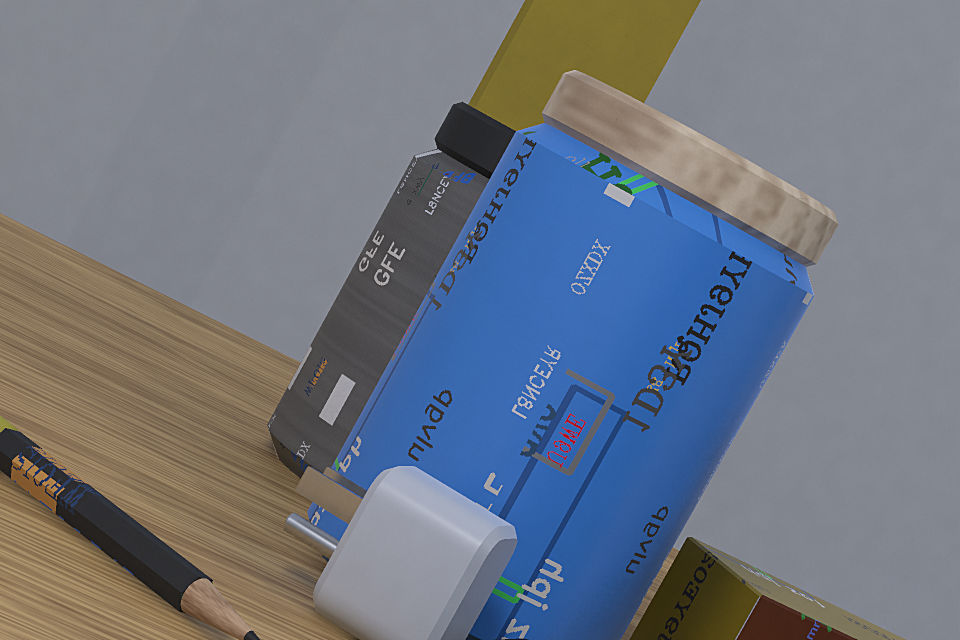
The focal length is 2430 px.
[INFO] the plug located at [402, 554] depth estimate (centimeters): 52
[INFO] camera-to-jar located at [593, 351] distance (centimeters): 56
[INFO] the point at [699, 587] camera depth (centimeters): 68
[INFO] the point at [404, 272] camera range (centimeters): 67
[INFO] 3D dist the plug located at [402, 554] to the point at [491, 101] (centimeters): 242
[INFO] sensor-to-point at [491, 101] distance (centimeters): 292
[INFO] the point at [701, 577] camera distance (centimeters): 68
[INFO] the point at [651, 483] depth value (centimeters): 57
